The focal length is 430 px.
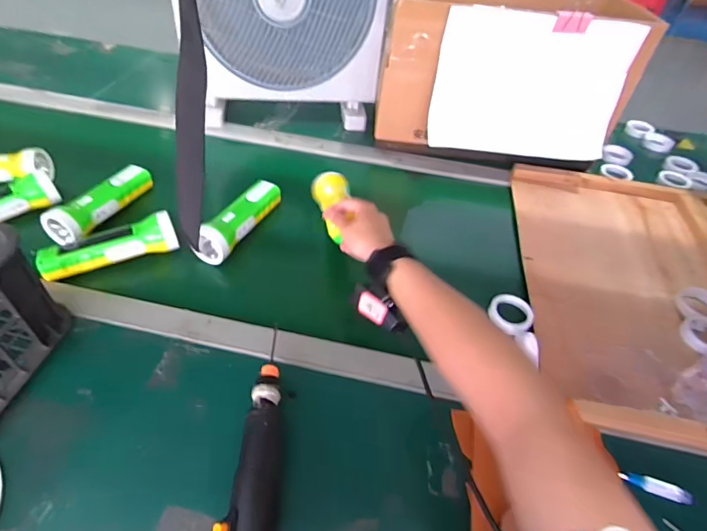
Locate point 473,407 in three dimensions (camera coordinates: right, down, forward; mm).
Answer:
(96, 115, 351)

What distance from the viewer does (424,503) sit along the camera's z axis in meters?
0.406

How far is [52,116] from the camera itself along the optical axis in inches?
47.53

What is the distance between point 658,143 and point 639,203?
318 millimetres

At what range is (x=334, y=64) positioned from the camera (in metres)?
0.835

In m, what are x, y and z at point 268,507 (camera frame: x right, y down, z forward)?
(-0.075, 0.210, 0.371)

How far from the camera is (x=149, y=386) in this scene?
0.464 meters

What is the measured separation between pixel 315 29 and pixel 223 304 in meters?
0.535

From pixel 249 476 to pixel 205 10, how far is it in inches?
29.66

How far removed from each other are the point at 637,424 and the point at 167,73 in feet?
4.171

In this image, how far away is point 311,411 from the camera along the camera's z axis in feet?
1.494

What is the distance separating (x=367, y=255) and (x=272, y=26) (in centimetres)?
52.4

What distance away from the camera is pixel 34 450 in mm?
403

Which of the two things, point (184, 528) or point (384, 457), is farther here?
point (384, 457)

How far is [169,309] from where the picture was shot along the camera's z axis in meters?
0.537

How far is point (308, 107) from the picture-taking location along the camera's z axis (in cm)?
93.6

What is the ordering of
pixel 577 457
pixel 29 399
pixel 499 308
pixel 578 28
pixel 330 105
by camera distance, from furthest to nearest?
pixel 330 105 → pixel 578 28 → pixel 499 308 → pixel 29 399 → pixel 577 457

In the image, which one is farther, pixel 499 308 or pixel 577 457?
pixel 499 308

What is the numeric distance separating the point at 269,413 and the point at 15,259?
0.957ft

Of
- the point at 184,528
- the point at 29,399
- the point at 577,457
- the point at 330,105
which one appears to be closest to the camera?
the point at 577,457

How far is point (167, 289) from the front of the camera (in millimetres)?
595

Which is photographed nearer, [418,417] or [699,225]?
[418,417]

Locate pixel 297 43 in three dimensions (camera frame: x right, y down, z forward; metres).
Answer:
(-0.106, -0.412, 0.793)
